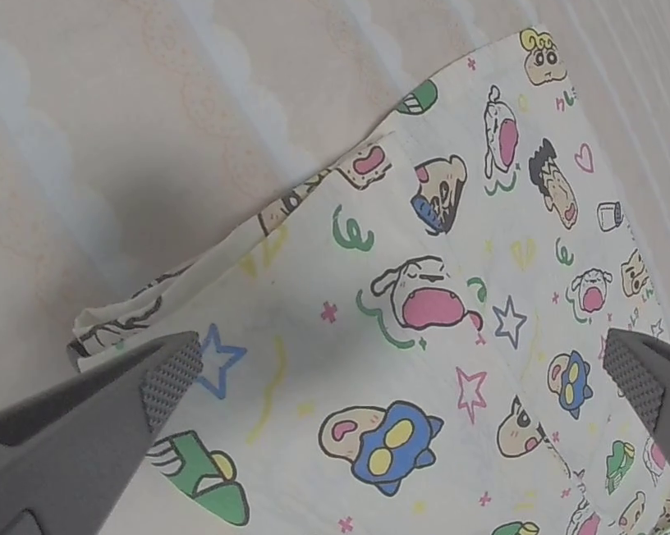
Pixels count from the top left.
Relative to the camera, the surface at x=202, y=326 sits at a depth of 0.135 meters.
Relative to the camera, the surface at x=13, y=123 sits at a depth of 0.120 meters.
Relative to the camera, the surface at x=332, y=432 sits at a depth of 0.167 meters.
Relative to the camera, the surface at x=576, y=25 sits at a depth of 0.297 meters.
Relative to the camera, the surface at x=152, y=314 sits at a depth of 0.126 meters.
Relative to the camera, the surface at x=387, y=272 sits at a depth of 0.174 meters.
In camera coordinates, the surface at x=126, y=233 has a depth of 0.141 meters.
